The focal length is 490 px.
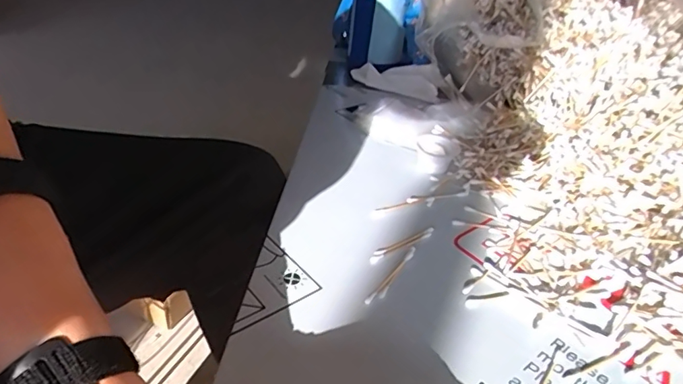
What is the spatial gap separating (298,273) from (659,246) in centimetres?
33.4

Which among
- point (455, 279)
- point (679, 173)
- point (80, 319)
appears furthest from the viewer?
point (679, 173)

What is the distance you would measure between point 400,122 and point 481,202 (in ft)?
0.570

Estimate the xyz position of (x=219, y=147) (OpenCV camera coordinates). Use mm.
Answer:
(-134, -49, 542)

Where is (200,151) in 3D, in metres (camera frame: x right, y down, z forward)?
(-0.159, -0.045, 0.554)

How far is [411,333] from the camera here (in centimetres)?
37.2

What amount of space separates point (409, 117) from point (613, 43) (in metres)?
0.283

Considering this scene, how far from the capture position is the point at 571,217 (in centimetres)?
48.4

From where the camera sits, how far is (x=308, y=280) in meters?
0.408

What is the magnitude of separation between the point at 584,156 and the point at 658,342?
0.235 metres

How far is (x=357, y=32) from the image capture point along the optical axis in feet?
2.643

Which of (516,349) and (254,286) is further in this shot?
(254,286)

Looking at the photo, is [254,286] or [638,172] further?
[638,172]

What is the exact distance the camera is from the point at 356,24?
804 mm

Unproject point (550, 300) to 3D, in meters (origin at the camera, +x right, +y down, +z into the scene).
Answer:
(0.172, 0.089, 0.397)

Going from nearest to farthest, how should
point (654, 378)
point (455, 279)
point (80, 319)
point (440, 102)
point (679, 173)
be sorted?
point (80, 319)
point (654, 378)
point (455, 279)
point (679, 173)
point (440, 102)

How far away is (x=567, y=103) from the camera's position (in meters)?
0.642

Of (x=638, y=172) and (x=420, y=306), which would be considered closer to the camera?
(x=420, y=306)

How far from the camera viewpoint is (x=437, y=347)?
1.181ft

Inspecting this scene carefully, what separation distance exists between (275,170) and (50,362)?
32.2 cm

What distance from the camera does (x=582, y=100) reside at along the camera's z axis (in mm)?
632

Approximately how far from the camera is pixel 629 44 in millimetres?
651

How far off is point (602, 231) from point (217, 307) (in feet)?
1.434
